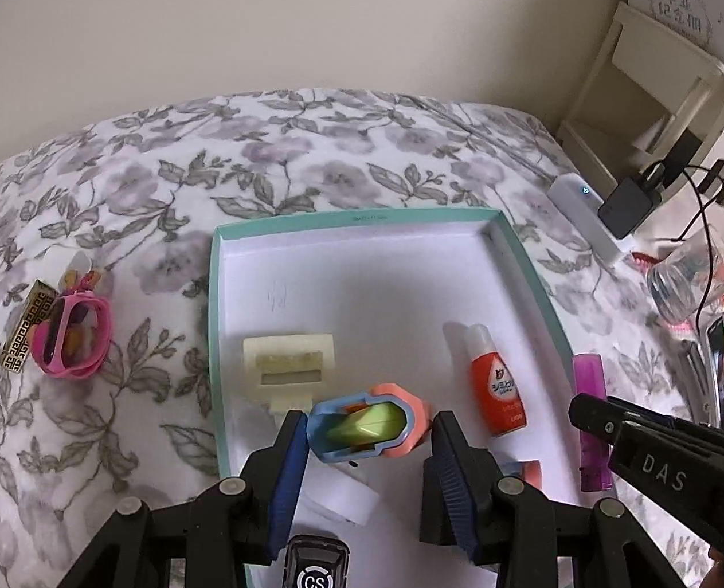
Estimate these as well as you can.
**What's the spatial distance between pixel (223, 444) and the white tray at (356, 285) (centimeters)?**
I'd say 14.0 centimeters.

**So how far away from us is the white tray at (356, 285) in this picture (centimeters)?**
The white tray at (356, 285) sits about 25.1 centimeters away.

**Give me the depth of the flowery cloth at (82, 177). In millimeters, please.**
I'd say 297 millimeters.

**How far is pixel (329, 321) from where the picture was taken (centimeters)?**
It's 23.3 centimeters away.

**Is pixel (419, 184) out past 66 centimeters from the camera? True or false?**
false

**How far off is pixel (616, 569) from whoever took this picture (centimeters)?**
Around 3.8 centimeters.

